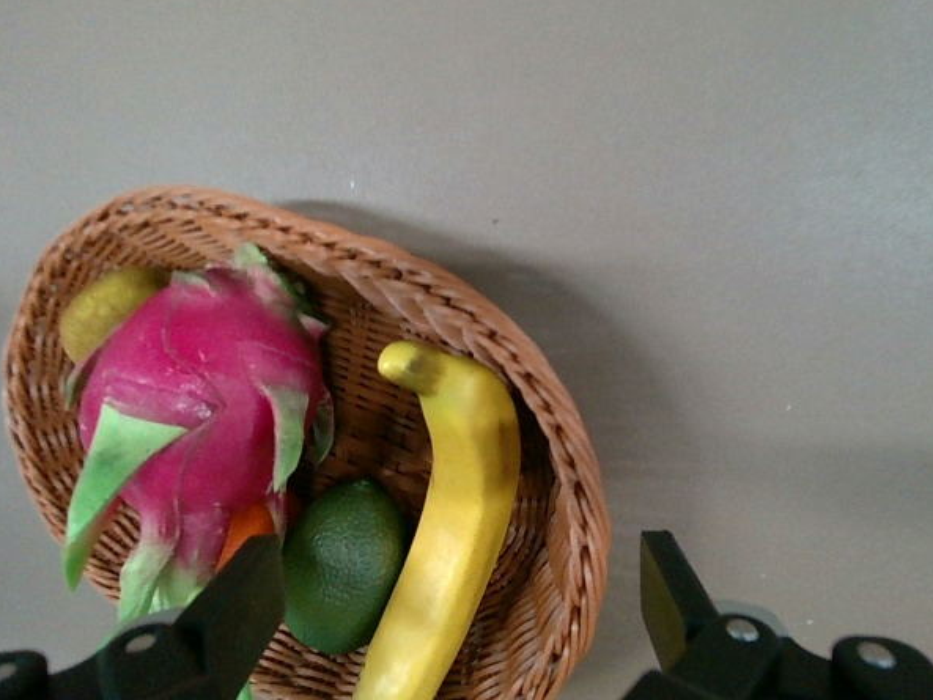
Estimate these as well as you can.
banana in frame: True
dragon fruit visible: True
